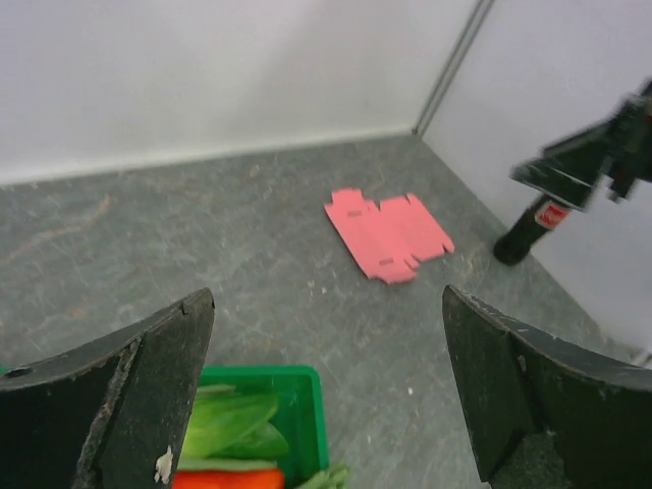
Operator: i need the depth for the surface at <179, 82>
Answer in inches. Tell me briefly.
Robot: The surface at <179, 82> sits 26.2 inches from the camera.
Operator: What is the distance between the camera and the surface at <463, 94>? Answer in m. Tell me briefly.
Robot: The surface at <463, 94> sits 0.976 metres from the camera.
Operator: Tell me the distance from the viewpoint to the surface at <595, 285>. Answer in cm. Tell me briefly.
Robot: From where the picture was taken, the surface at <595, 285> is about 81.3 centimetres away.
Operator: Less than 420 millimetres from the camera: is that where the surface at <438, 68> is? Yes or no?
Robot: no
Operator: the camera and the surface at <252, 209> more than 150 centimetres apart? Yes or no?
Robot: no
